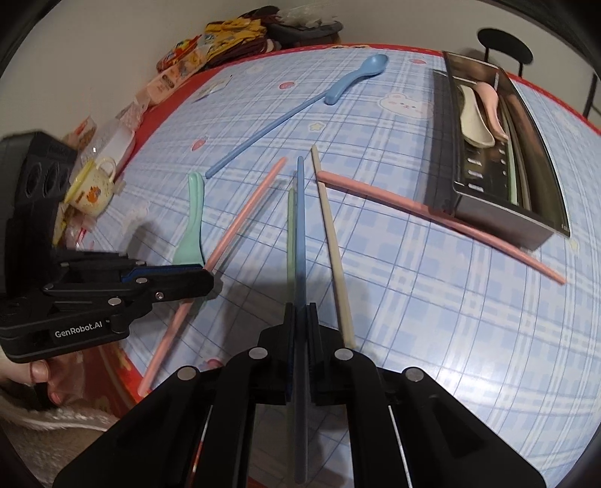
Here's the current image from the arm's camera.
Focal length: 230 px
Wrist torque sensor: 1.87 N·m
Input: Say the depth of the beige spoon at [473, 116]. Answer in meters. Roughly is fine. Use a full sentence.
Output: The estimated depth of the beige spoon at [473, 116] from the camera is 0.15 m.
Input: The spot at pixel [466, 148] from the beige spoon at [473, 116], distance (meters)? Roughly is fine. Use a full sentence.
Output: The real-world distance between the spot at pixel [466, 148] and the beige spoon at [473, 116] is approximately 0.04 m.
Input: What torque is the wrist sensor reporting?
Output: 1.87 N·m
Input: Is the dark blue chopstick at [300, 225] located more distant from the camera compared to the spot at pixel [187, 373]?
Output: Yes.
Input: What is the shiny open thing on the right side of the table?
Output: A metal utensil tray
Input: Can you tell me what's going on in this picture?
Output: A black gripper is over a table with a blue checked cover, where colourful chopsticks and spoons lie scattered near a metal container, and a second gripper is at the left.
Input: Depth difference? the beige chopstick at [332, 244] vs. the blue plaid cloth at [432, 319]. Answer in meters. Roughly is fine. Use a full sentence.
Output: Along the depth axis, the beige chopstick at [332, 244] lies beyond the blue plaid cloth at [432, 319] by 0.04 m.
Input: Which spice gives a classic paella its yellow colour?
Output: Saffron
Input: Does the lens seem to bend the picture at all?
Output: Yes, it has a wide fisheye look, with the table edge curving across the view.
